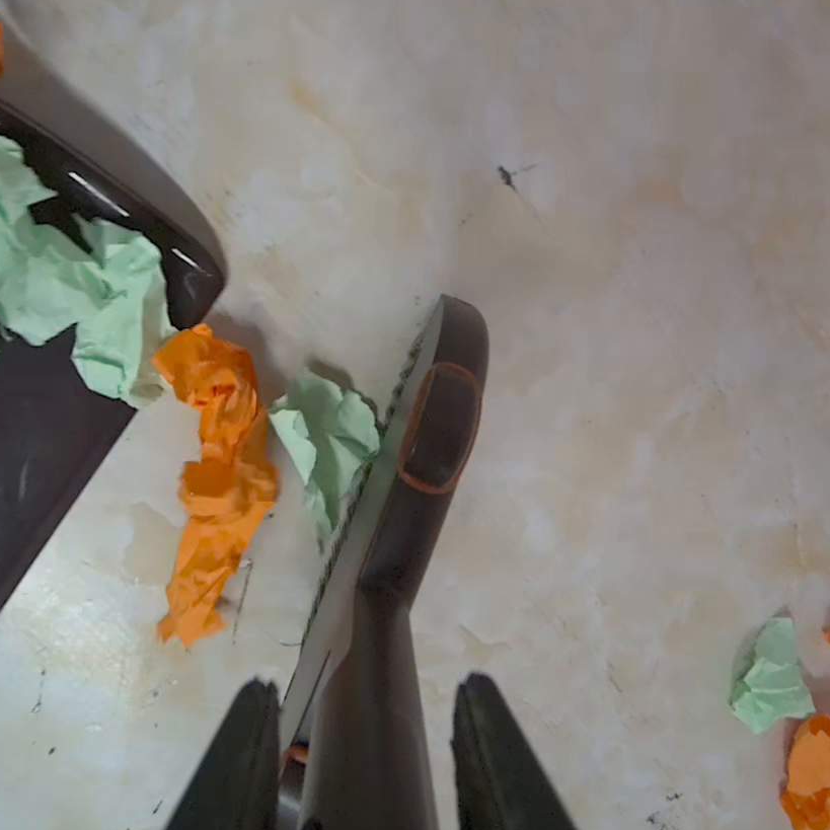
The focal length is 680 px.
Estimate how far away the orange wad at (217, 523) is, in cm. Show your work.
Actual span ≈ 11.5 cm
Edge pixels: (213, 332), (220, 630)
Span in pixels = sqrt((220 - 213)^2 + (630 - 332)^2) = 298 px
Depth = focal length * actual span / span in pixels = 680 * 11.5 / 298 = 26.2 cm
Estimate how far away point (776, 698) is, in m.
0.347
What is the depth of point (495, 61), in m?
0.266
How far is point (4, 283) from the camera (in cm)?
22.0
